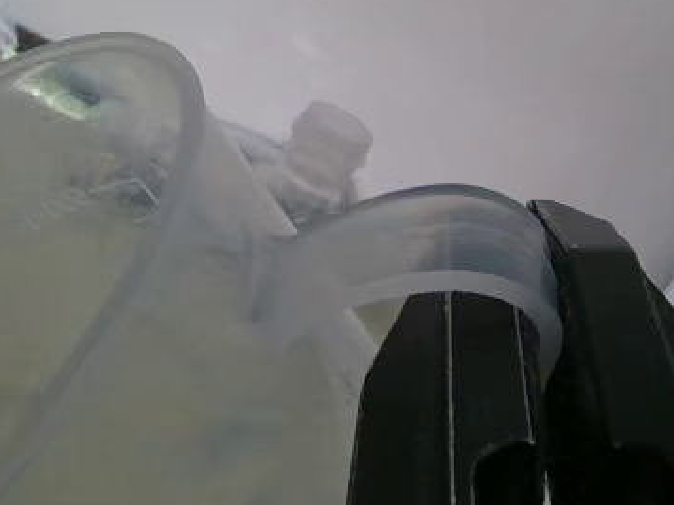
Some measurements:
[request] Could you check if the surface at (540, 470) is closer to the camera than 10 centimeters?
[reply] yes
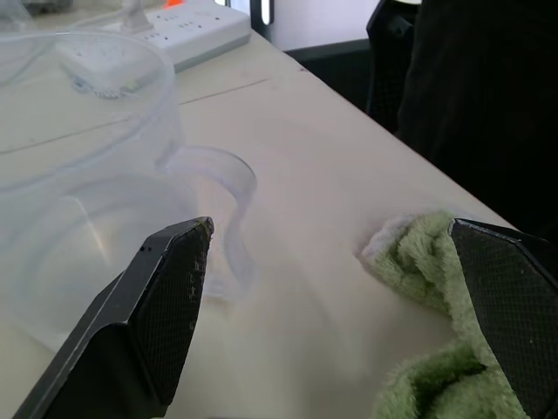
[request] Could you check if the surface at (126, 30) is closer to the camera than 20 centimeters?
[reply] no
